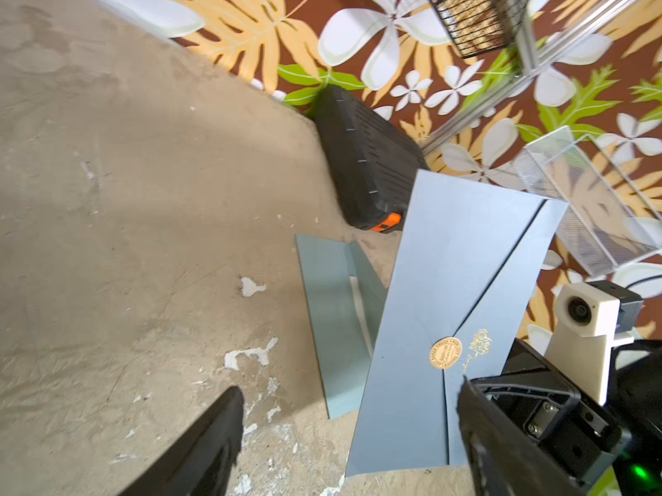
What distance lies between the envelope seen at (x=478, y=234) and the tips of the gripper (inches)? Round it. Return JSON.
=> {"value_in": 5}
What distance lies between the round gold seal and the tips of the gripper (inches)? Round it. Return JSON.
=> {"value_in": 5}
